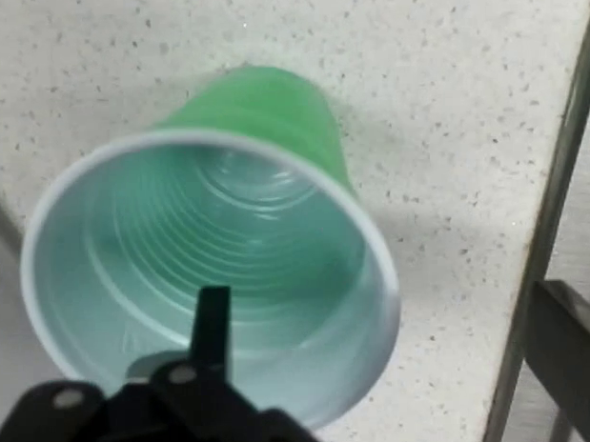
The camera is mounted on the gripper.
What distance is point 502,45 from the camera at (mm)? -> 249
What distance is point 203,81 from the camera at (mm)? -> 265
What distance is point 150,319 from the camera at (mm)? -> 212
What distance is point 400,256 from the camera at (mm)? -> 289
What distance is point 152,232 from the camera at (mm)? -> 229
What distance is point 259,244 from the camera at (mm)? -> 259
